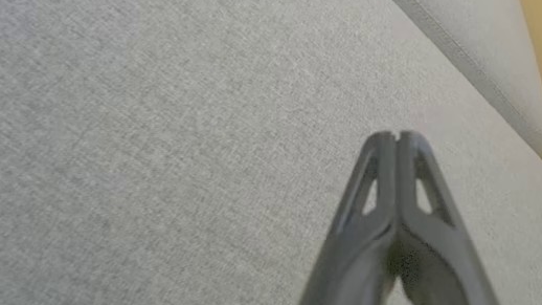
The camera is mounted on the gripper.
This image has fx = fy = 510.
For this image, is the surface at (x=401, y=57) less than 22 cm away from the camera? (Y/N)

N

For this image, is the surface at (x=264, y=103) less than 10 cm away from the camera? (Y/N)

N

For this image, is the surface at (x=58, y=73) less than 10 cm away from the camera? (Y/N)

N

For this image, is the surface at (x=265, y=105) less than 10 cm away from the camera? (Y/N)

N

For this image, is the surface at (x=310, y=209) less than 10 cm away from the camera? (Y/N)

N

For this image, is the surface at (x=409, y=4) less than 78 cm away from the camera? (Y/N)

Y

